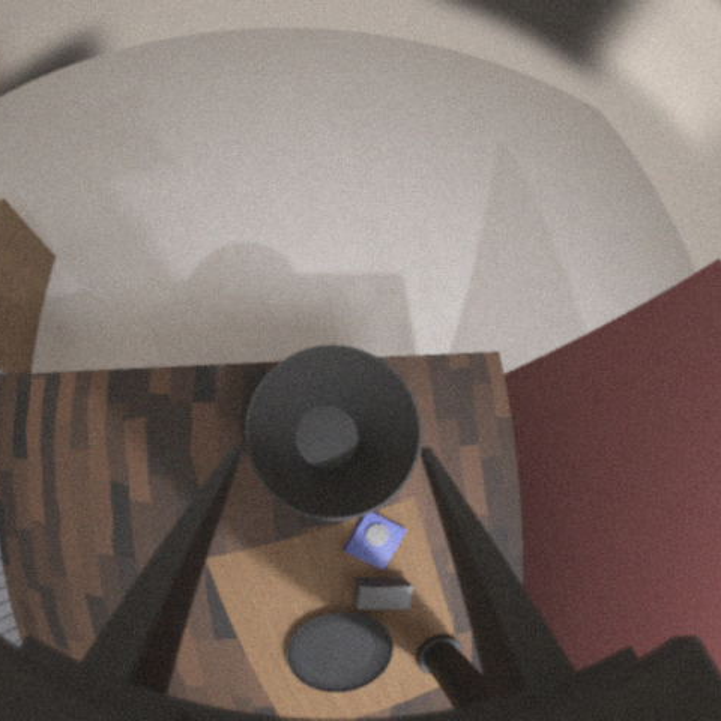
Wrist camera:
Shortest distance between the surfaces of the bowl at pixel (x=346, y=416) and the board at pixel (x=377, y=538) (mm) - 71 mm
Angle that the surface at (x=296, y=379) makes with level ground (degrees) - 63 degrees
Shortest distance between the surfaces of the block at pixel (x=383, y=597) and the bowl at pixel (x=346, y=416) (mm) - 153 mm
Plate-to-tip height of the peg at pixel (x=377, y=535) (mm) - 6 mm
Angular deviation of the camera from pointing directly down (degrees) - 20 degrees
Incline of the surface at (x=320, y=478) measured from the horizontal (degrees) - 61 degrees
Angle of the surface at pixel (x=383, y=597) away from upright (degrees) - 90 degrees
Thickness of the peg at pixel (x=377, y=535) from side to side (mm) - 39 mm
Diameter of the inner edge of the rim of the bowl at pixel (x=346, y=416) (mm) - 229 mm
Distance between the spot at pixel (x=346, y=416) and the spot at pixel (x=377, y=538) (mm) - 212 mm
